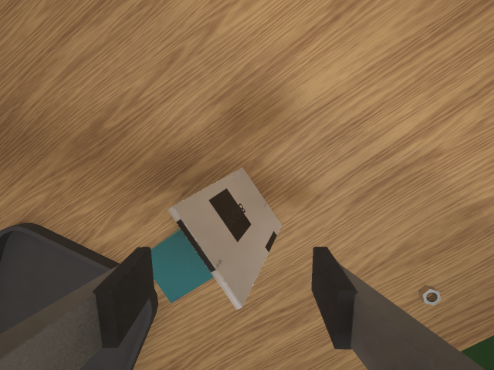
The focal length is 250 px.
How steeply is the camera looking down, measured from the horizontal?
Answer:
81°
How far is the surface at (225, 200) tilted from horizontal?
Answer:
75°
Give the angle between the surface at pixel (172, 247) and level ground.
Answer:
0°
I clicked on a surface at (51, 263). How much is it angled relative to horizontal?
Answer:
0°
